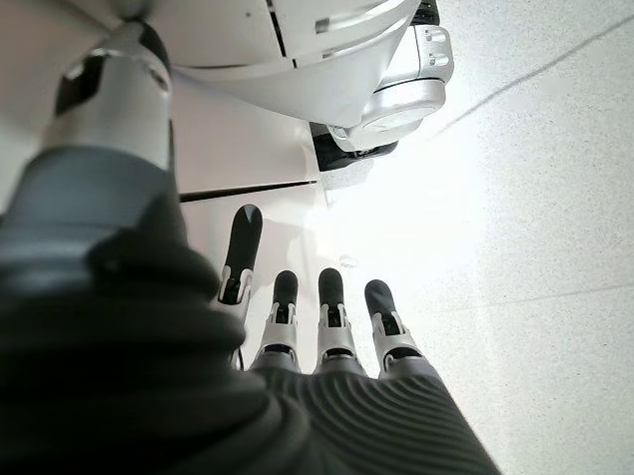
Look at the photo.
Input: How much distance lies between the point at <589, 64> and the point at <545, 358>, point to point? (in millimeters) Answer in a sentence.
Output: That's roughly 517 mm.
Input: How much distance lies between the point at <589, 442> and the point at <489, 299>, point to point? (in millimeters) Answer in a sentence.
Output: That's roughly 330 mm.
Input: How much distance lies between the point at <567, 325> and the point at <476, 369>, point to point? (in millimeters) Answer in a sentence.
Output: That's roughly 177 mm.
Input: Tell me the distance between the camera and the point at <476, 369>. (in millimeters) Tell me briefly.
Output: Around 657 mm.
Input: Find the depth of the point at <489, 299>. (in millimeters) Tell me briefly.
Output: Maybe 630 mm.
Input: Depth reading at the point at <508, 264>? (in millimeters) Tell me briefly.
Output: Maybe 613 mm.
Input: How far is the point at <545, 358> from me, looking through this camera? (in millimeters) Tell me briefly.
Output: About 638 mm.
Input: Relative to the camera, is the point at <589, 64> farther off than the point at <567, 325>?
Output: Nope
